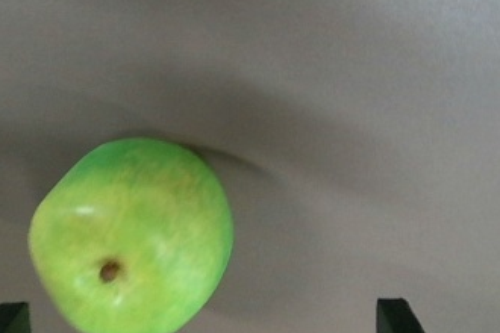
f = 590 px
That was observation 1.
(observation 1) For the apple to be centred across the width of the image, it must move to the right.
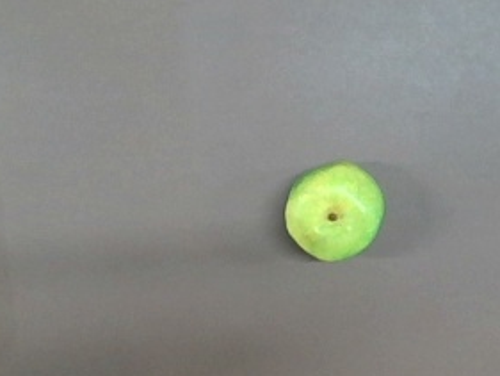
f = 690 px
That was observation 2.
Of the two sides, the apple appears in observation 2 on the right.
